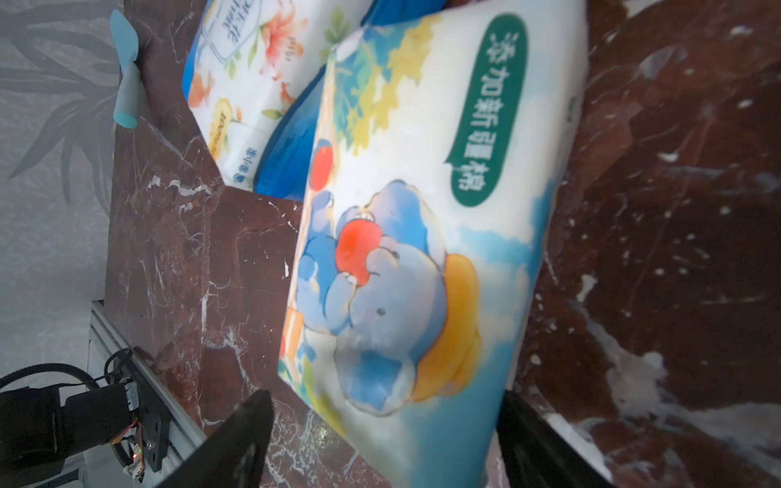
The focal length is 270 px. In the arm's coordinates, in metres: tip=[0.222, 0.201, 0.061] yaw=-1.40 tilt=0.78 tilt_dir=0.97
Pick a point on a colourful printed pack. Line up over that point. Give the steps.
Colourful printed pack: pixel (454, 92)
Spot straight below the gripper: (383, 402)
Offset right in the image ≈ 0.029 m
Offset up in the image ≈ 0.089 m
Image right, in the arm's axes = (cos(yaw), sin(yaw)) = (cos(-1.40), sin(-1.40)) = (0.170, -0.985)
Image up, in the arm's axes = (-sin(yaw), cos(yaw)) = (0.985, 0.170)
Move = offset right × image right + offset up × image up = 0.029 × (0.170, -0.985) + 0.089 × (0.985, 0.170) = (0.093, -0.013) m
New position = tip + move = (0.222, 0.201) + (0.093, -0.013) = (0.315, 0.188) m
Length of the move = √(0.093² + (-0.013)²) = 0.094 m
Lined up before the move (within 0.02 m)? 0.094 ≥ 0.02, so no
